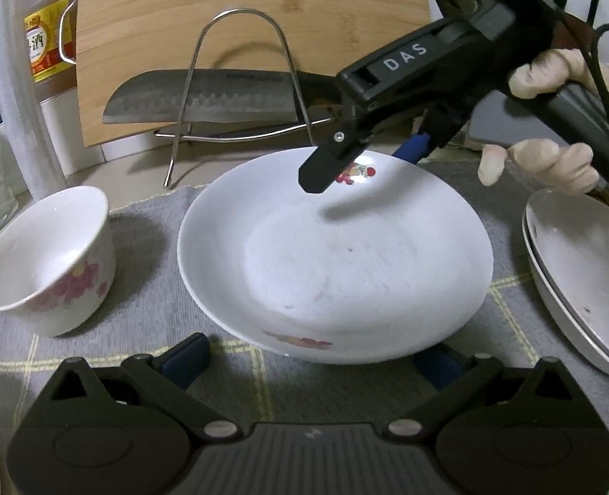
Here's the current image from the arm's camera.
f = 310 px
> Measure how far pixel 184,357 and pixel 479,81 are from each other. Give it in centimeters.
I'd say 19.4 cm.
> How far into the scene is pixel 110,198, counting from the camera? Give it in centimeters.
The depth is 26.2 cm.
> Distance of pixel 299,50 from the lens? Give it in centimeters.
Roughly 24.3 cm.
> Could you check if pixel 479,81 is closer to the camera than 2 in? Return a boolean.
False
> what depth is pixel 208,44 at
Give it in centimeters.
22.3 cm or so.
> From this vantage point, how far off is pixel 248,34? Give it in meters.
I'd say 0.228 m.
